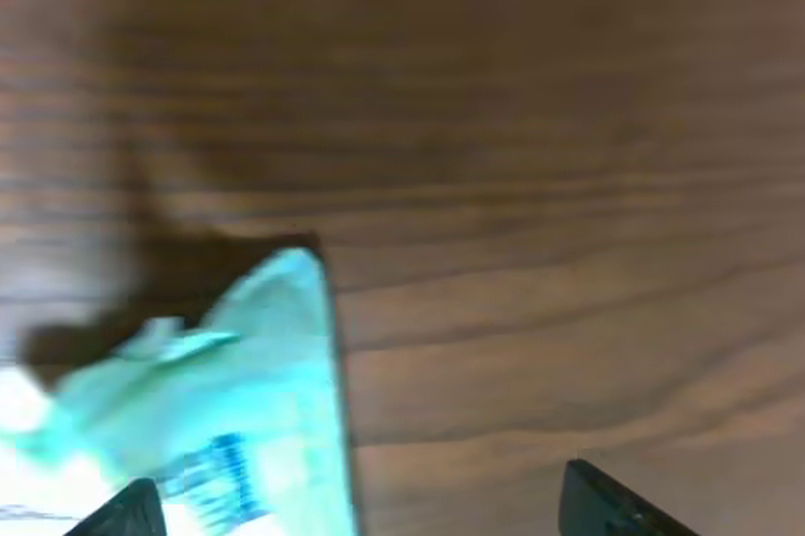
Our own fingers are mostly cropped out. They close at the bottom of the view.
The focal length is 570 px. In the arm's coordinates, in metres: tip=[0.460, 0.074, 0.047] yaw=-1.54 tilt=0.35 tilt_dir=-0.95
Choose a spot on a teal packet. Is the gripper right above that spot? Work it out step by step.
Teal packet: pixel (202, 412)
Where the gripper would land: (292, 413)
Error right in the picture ≈ -0.021 m
Error up in the picture ≈ 0.004 m
Picture right, in the arm's axes = (cos(yaw), sin(yaw)) = (cos(-1.54), sin(-1.54)) = (0.031, -1.000)
Picture up, in the arm's axes = (-sin(yaw), cos(yaw)) = (1.000, 0.031)
Move = error right · picture right + error up · picture up = -0.021 · (0.031, -1.000) + 0.004 · (1.000, 0.031) = (0.003, 0.021) m
New position = tip + move = (0.460, 0.074) + (0.003, 0.021) = (0.463, 0.095) m
Distance to move = √(0.003² + 0.021²) = 0.021 m
Lined up (within 0.02 m)? 0.021 ≥ 0.02, so no
